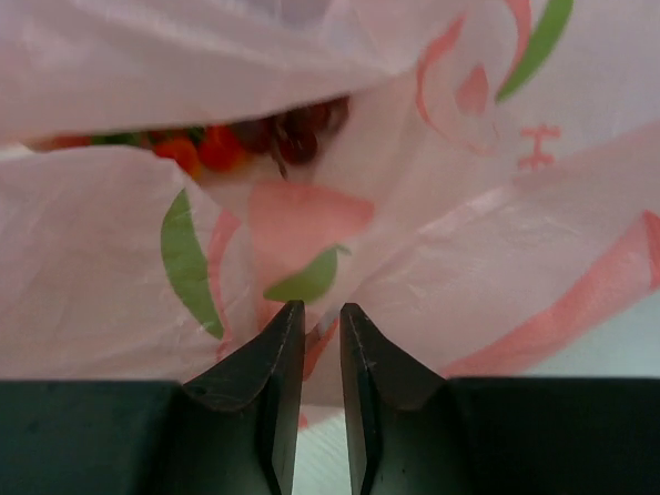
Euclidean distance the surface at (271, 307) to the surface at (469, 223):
4 inches
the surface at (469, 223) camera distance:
8 inches
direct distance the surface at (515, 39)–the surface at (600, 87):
2 inches
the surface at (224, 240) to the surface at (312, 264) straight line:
2 inches
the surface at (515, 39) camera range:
8 inches
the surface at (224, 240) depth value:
9 inches
